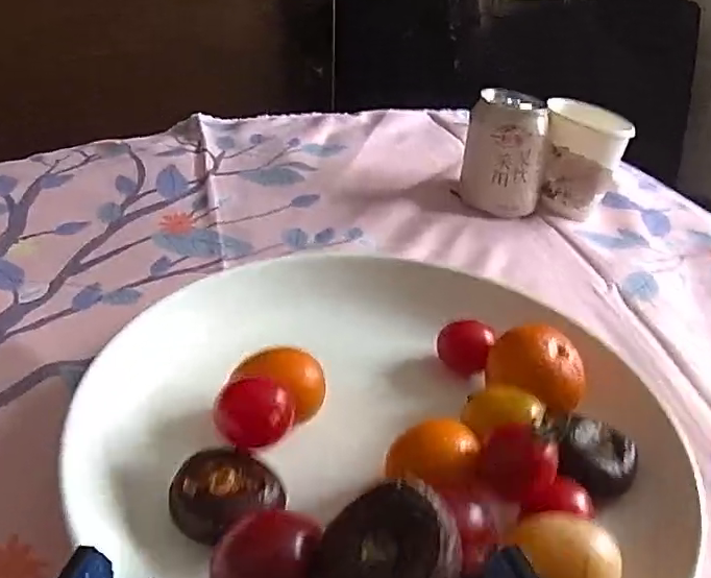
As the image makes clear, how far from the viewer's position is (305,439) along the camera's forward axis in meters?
0.27

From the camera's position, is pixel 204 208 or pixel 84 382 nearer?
pixel 84 382

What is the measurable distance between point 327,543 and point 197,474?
66 millimetres

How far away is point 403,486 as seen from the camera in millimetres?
177

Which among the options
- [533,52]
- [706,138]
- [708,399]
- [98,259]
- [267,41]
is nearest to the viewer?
[708,399]

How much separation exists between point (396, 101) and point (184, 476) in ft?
3.51

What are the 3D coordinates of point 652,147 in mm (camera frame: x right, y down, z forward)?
(739, -374, 1464)

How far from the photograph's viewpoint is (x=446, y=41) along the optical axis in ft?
3.83

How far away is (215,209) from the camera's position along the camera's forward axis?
1.485 ft

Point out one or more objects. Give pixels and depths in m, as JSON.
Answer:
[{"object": "drink can", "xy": [505, 153], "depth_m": 0.469}, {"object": "paper cup", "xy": [586, 159], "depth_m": 0.477}, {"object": "white plate", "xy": [151, 386], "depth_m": 0.263}]

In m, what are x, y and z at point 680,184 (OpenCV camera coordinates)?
(0.884, -0.314, 1.585)

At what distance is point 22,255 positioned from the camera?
39.3cm

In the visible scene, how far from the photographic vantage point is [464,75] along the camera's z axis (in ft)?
3.98

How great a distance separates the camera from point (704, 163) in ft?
4.92

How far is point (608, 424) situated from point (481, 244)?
19.7 cm

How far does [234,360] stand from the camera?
29.7 cm

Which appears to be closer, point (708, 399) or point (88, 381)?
point (88, 381)

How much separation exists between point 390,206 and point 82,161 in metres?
0.26
